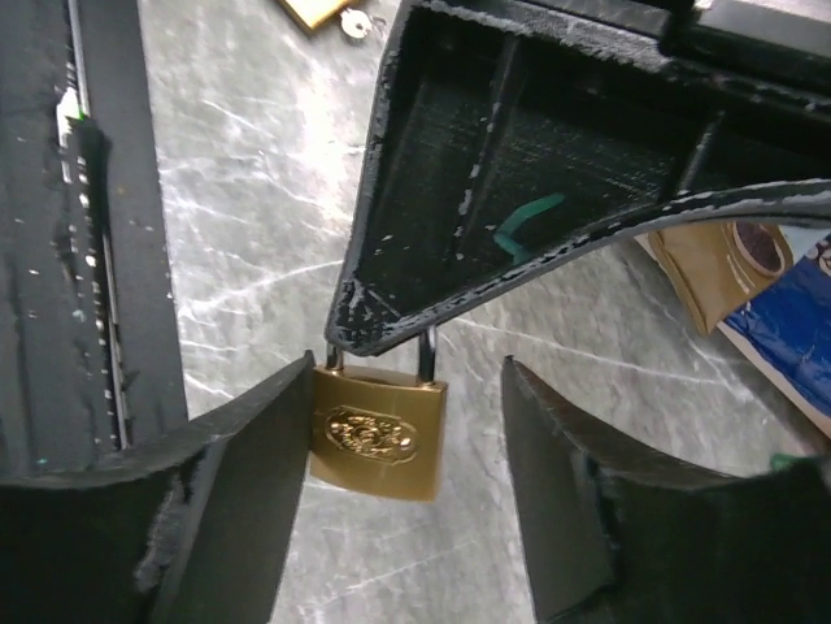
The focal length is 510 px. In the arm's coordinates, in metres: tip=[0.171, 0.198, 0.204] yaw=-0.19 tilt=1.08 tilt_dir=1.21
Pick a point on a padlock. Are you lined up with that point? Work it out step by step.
Padlock: at (379, 419)
Where the gripper would land if lowered straight down: (406, 372)
Gap right in the picture: about -0.011 m
Gap up in the picture: about -0.012 m
Picture right, in the arm's axes = (cos(yaw), sin(yaw)) = (cos(-0.19), sin(-0.19)) = (0.982, -0.189)
Picture up, in the arm's axes = (-sin(yaw), cos(yaw)) = (0.189, 0.982)
Move = gap right * picture right + gap up * picture up = -0.011 * (0.982, -0.189) + (-0.012) * (0.189, 0.982) = (-0.013, -0.010) m
New position = tip + move = (0.171, 0.198) + (-0.013, -0.010) = (0.158, 0.188) m
Distance to move = sqrt((-0.013)^2 + (-0.010)^2) = 0.016 m
Lined up (within 0.02 m)? 0.016 < 0.02, so yes
